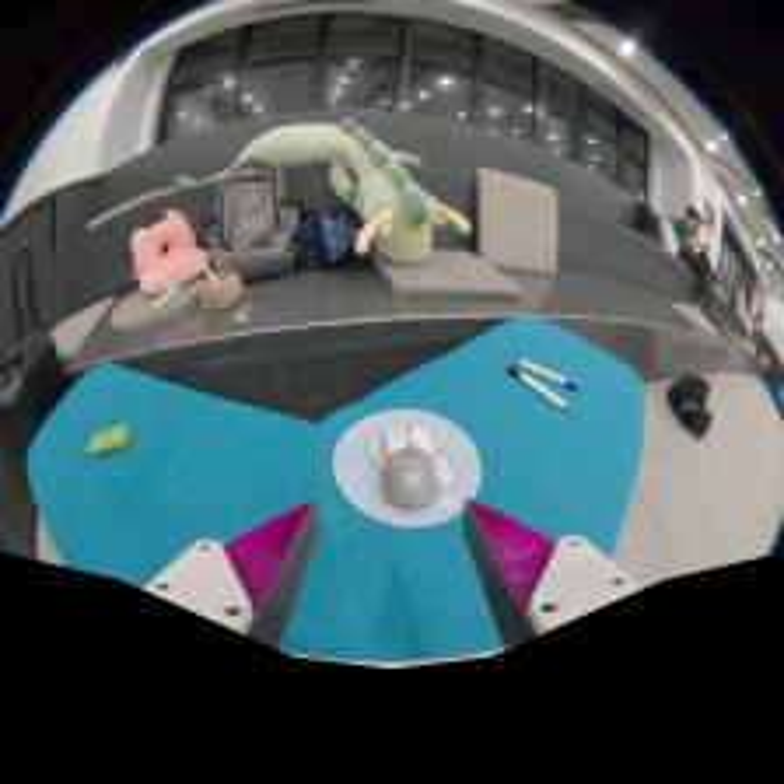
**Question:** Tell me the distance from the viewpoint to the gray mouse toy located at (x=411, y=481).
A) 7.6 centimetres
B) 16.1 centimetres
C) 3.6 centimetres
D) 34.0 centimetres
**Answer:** D)

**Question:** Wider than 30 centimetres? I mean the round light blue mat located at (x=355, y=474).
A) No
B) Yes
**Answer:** A)

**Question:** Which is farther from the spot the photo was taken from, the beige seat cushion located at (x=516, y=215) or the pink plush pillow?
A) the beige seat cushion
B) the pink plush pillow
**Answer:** A)

